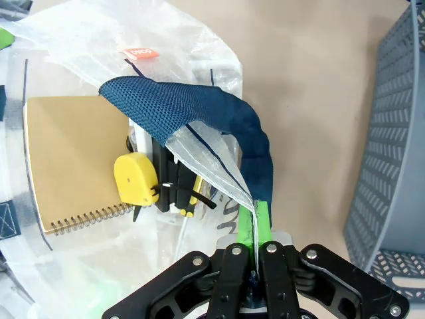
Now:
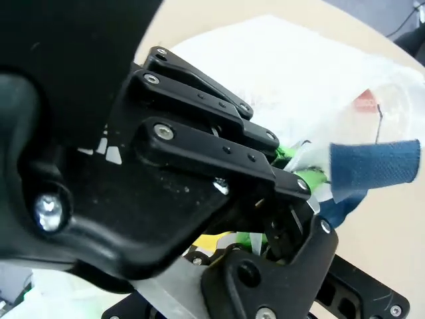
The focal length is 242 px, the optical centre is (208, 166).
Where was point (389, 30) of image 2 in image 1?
out of view
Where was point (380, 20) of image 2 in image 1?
out of view
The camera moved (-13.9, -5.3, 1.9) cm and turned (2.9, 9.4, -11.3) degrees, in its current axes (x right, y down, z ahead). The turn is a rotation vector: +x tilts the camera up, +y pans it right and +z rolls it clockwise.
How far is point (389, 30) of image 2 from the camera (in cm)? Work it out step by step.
Match in image 1: out of view, so can't triangulate
Depth: about 107.3 cm
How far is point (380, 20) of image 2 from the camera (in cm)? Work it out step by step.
Match in image 1: out of view, so can't triangulate
Depth: about 108.3 cm
